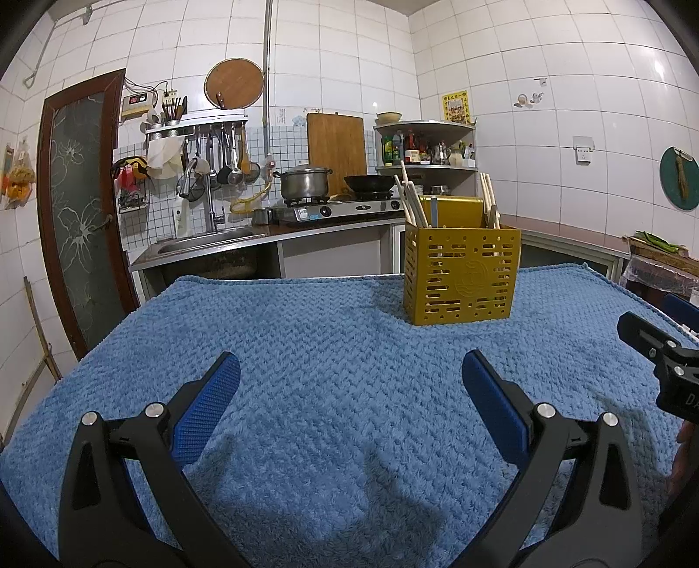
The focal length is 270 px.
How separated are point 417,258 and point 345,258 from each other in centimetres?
99.4

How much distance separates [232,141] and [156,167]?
0.45m

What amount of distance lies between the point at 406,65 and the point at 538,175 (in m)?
1.46

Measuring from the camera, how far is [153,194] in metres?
1.15

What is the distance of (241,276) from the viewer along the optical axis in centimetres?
107.9

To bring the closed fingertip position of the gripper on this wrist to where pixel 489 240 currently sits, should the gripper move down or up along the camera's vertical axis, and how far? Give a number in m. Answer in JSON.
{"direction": "up", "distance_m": 0.083}

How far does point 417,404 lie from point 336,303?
0.23 m

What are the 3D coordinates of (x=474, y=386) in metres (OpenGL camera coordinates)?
(0.048, -0.042, -0.091)

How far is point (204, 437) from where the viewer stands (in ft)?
0.23

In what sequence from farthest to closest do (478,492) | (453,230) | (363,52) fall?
(363,52) → (453,230) → (478,492)

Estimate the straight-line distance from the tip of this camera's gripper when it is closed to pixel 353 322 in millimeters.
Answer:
229

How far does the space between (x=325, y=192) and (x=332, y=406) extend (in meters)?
1.22

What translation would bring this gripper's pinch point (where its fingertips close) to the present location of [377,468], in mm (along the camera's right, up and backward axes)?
(20, -97, -24)

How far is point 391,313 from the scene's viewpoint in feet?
1.25

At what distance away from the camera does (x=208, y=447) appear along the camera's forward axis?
0.16 metres

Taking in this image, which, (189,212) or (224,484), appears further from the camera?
(189,212)

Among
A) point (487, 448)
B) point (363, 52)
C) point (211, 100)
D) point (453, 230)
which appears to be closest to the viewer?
point (487, 448)

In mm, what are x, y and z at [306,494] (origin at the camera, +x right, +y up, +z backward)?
(-28, -142, -134)

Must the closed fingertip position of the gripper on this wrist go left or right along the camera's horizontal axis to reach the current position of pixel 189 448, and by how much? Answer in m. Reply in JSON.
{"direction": "left", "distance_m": 0.049}

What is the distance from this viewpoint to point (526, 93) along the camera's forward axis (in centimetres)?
115.2

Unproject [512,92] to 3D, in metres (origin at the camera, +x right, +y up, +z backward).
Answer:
(1.096, 1.248, -1.235)

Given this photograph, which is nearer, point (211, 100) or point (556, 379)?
point (556, 379)

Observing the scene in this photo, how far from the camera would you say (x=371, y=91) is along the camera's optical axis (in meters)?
1.68

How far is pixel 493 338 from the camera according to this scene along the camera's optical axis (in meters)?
0.30

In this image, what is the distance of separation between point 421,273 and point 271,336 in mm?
203

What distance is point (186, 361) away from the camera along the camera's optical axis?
26.8cm
